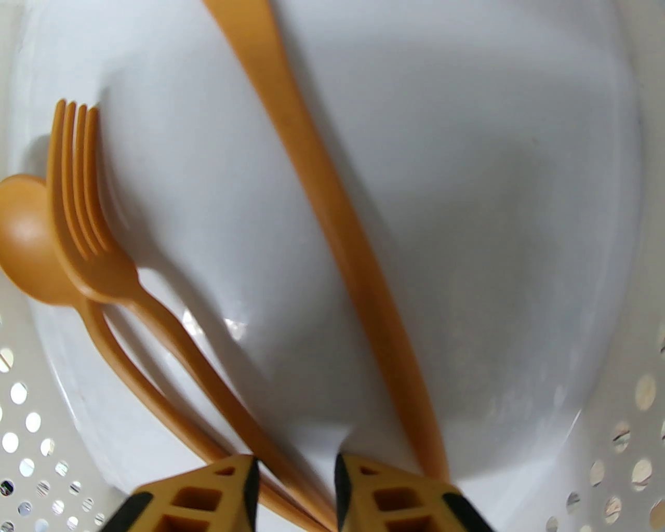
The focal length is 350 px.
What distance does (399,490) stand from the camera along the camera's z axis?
0.062 metres

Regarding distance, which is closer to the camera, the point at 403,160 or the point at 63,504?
the point at 403,160

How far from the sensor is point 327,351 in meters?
0.082

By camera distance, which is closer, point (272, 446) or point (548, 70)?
point (548, 70)

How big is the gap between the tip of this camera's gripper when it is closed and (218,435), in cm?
3.0

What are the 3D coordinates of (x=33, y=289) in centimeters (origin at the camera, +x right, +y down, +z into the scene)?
(-8.2, 0.6, 8.3)

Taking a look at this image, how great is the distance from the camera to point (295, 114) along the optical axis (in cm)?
6.3

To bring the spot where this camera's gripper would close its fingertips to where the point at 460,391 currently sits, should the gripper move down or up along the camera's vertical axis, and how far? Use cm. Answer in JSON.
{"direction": "up", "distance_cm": 1.7}

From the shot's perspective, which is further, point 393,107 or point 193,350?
point 193,350

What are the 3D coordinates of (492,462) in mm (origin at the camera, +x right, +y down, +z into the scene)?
(62, 62, 85)

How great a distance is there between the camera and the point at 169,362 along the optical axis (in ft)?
0.306

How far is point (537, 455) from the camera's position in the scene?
8.1 centimetres

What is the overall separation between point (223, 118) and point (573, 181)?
3.14 inches

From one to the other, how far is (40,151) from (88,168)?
0.032 meters

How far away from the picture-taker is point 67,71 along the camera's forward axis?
0.071 m

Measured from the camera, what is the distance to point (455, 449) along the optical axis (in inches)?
3.36

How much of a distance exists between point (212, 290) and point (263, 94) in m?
0.047

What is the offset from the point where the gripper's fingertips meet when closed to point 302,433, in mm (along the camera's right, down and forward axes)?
(-1, -2, 3)

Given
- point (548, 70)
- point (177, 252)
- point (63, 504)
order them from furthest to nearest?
point (63, 504) → point (177, 252) → point (548, 70)

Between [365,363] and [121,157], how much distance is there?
3.13 inches

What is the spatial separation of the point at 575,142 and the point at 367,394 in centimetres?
8.1

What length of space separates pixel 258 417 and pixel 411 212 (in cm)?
6.9

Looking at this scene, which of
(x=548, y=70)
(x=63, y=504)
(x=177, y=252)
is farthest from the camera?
(x=63, y=504)

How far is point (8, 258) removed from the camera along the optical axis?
77mm

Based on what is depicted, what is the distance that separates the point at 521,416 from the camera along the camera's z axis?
0.255 feet

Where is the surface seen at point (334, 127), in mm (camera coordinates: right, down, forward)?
(7, -28, 65)

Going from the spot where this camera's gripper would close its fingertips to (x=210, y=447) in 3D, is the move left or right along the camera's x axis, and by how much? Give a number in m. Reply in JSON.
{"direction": "left", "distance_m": 0.030}
